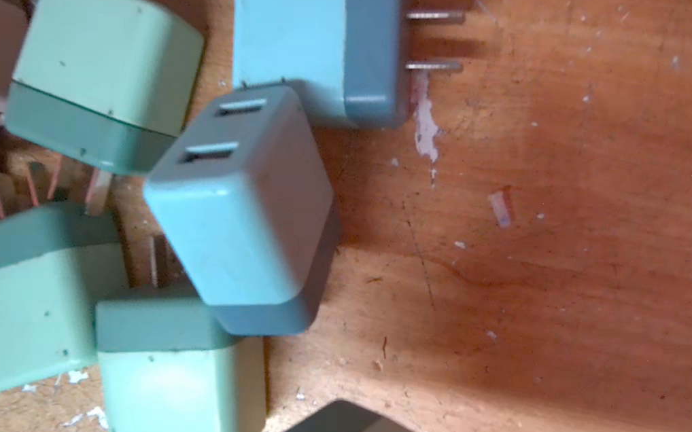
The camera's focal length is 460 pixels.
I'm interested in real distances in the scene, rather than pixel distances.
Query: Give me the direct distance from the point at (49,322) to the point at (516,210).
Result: 0.140 metres
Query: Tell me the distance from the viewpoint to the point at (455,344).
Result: 0.139 metres
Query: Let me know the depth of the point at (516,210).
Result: 0.134 metres
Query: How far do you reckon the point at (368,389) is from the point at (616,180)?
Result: 0.097 metres
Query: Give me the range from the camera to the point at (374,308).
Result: 0.145 metres
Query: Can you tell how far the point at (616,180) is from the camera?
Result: 0.128 metres
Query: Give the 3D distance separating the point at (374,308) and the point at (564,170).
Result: 0.070 metres
